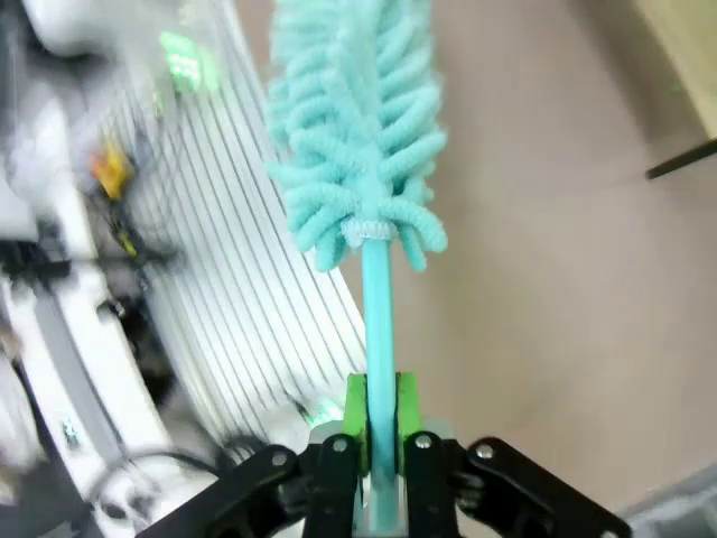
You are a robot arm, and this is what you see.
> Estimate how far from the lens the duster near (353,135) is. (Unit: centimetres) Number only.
11.8
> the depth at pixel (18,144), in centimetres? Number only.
77.7
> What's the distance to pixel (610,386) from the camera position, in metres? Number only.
0.404
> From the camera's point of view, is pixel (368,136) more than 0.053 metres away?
Yes.
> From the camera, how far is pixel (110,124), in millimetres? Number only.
807
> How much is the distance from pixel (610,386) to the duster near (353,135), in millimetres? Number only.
450
